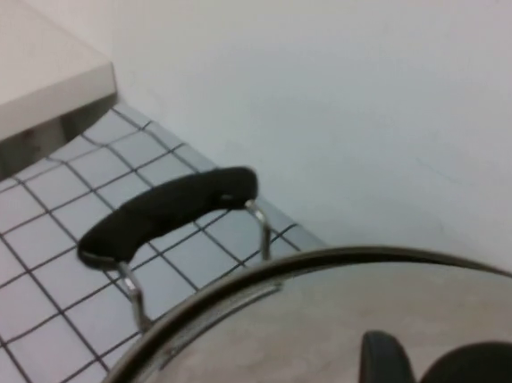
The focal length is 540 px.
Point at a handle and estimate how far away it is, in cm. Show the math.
Pixel: (176, 203)
Endpoints: (77, 255), (253, 172)
Span in the image = sqrt((253 - 77)**2 + (255 - 172)**2) = 195 px
Physical span ~ 7.7 cm
Depth = focal length * physical span / span in the image = 540 * 7.7 / 195 = 21.3 cm
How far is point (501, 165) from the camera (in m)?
0.280
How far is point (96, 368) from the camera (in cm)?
34.2
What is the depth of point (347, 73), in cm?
32.6
